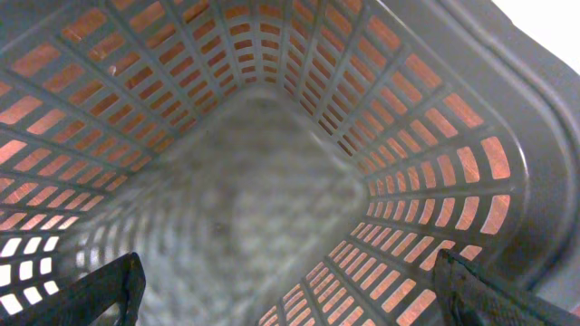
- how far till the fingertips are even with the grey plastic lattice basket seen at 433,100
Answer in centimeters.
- 12.0 centimeters forward.
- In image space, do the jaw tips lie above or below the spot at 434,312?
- Above.
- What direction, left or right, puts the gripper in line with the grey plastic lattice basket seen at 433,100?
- right
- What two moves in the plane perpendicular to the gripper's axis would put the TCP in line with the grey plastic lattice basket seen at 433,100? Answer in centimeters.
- 9.4 centimeters right, then 2.5 centimeters up.
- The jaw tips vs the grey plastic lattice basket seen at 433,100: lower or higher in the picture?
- Lower.
